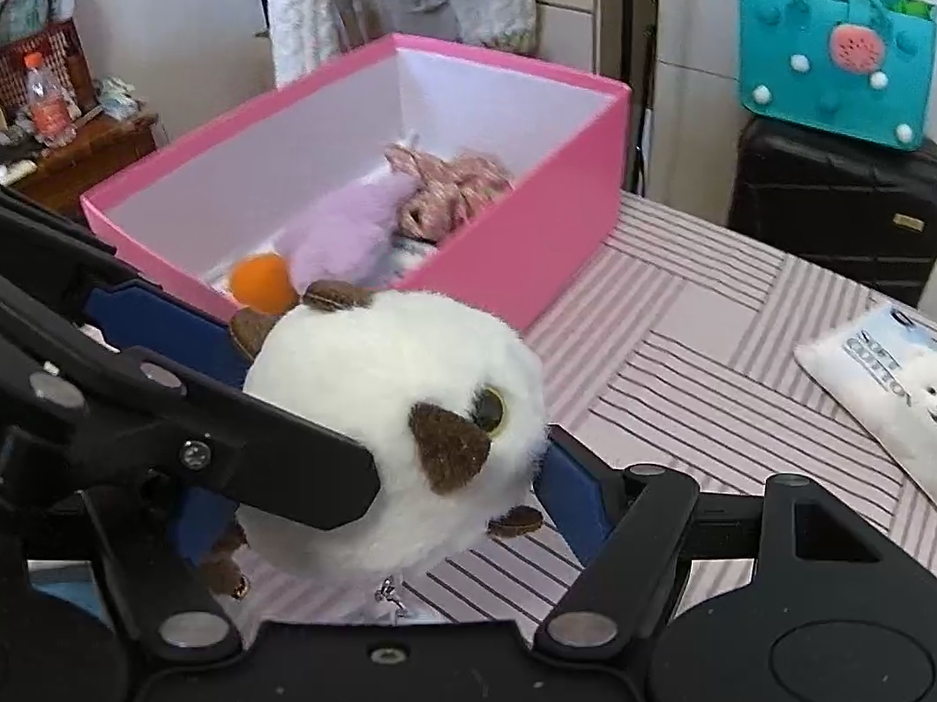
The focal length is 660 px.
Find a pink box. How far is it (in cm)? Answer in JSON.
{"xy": [206, 200], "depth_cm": 42.1}
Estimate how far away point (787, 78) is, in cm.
77.1
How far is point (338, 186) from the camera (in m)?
0.514
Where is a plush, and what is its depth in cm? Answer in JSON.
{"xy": [422, 379], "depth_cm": 13.0}
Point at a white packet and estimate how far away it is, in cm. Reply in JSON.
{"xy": [878, 363], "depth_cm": 30.2}
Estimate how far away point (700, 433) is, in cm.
31.5
